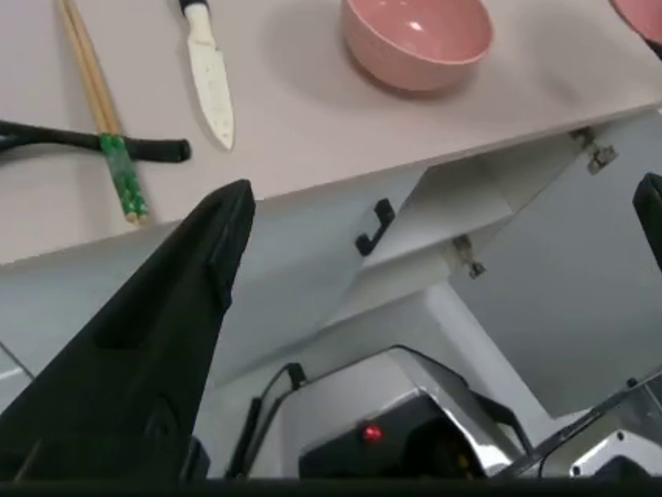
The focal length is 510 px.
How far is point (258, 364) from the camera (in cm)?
89.5
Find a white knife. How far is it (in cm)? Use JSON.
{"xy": [202, 53], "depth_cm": 42.8}
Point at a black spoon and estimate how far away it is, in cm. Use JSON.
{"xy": [27, 136], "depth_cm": 32.4}
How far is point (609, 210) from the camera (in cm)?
82.6
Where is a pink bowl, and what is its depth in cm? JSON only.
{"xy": [417, 21], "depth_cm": 53.2}
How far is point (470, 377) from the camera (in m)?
1.218
